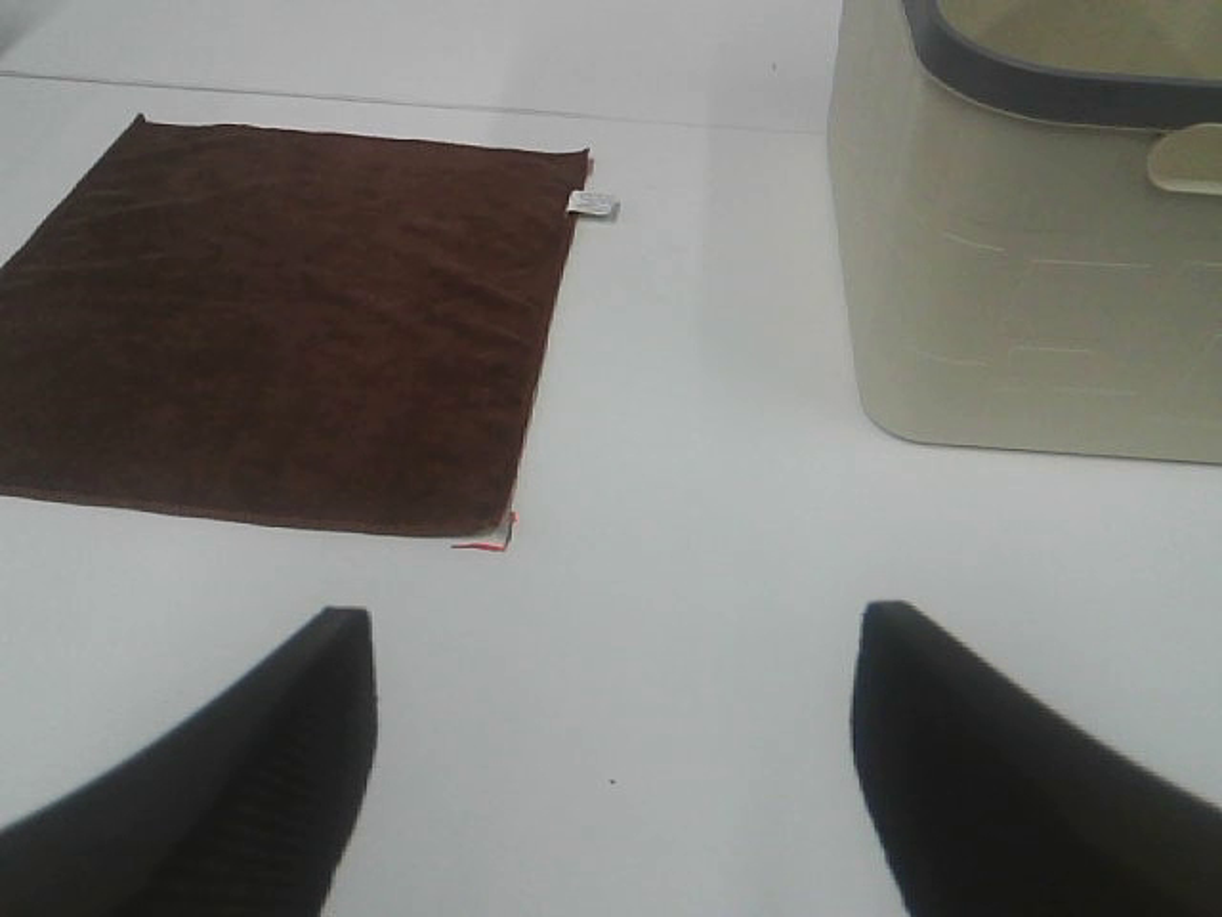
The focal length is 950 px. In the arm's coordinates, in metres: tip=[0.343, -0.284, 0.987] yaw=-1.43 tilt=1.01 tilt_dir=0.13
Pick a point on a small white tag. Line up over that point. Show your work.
Small white tag: pixel (583, 201)
Spot straight below the gripper: below the picture
Gap right in the picture ~ -0.002 m
Gap up in the picture ~ 0.314 m
Picture right, in the arm's axes = (cos(yaw), sin(yaw)) = (cos(-1.43), sin(-1.43)) = (0.140, -0.990)
Picture up, in the arm's axes = (-sin(yaw), cos(yaw)) = (0.990, 0.140)
Move = gap right * picture right + gap up * picture up = -0.002 * (0.140, -0.990) + 0.314 * (0.990, 0.140) = (0.311, 0.046) m
New position = tip + move = (0.343, -0.284) + (0.311, 0.046) = (0.654, -0.238) m
Distance to move = sqrt(0.311**2 + 0.046**2) = 0.314 m
Lined up before moving (within 0.02 m)? 0.314 >= 0.02, so no
